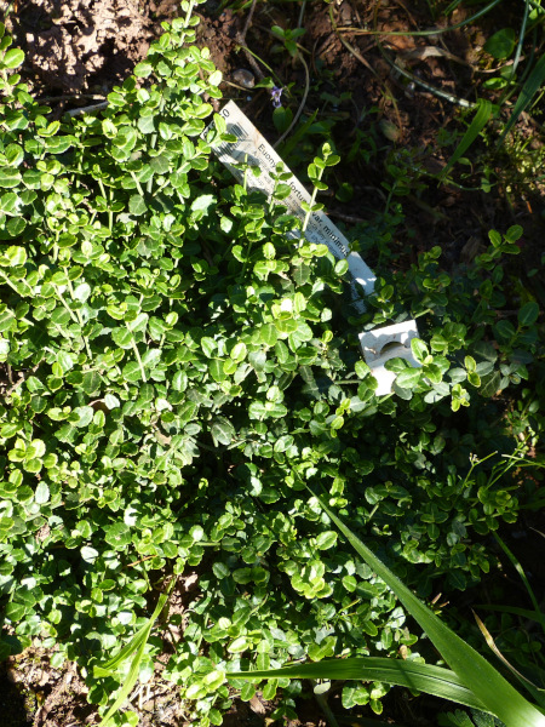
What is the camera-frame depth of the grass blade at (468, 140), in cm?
85.0
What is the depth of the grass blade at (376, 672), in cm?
58.2
